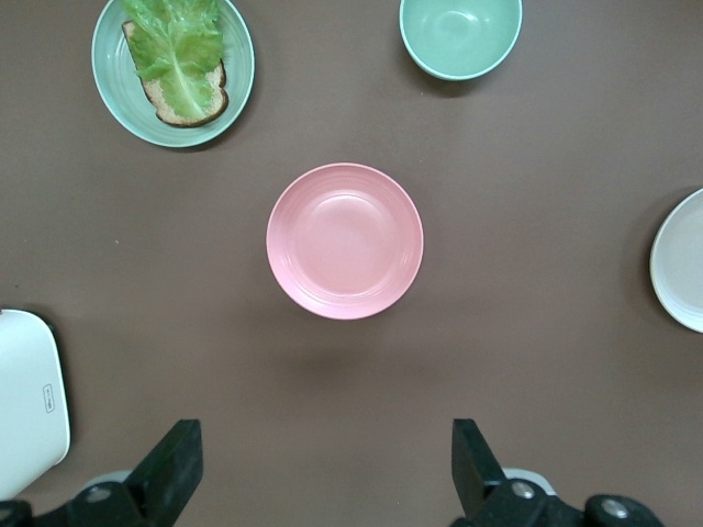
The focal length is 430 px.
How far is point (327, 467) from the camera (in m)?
0.610
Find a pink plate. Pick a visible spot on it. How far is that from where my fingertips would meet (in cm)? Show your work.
Where the fingertips would meet: at (328, 429), depth ≈ 16.4 cm
Pink plate: at (345, 227), depth ≈ 55.8 cm
Forward = object depth - fingertip depth = 55.8 - 16.4 = 39.4 cm
Right of the fingertips ≈ -0.2 cm
Down from the fingertips ≈ -11.5 cm
Distance = √(forward² + right² + down²) = √(39.4² + (-0.2)² + (-11.5)²) = 41.0 cm
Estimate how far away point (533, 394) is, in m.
0.582
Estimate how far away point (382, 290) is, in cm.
55.9
